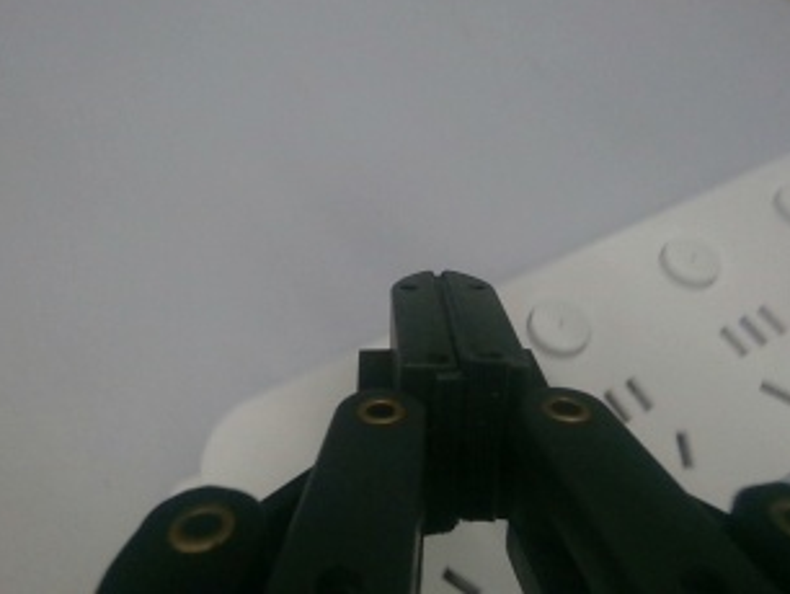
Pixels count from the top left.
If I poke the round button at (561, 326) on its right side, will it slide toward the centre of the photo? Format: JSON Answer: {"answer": "yes"}
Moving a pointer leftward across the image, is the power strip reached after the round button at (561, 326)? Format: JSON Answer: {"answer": "no"}
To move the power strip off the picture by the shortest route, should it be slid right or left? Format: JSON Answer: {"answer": "right"}
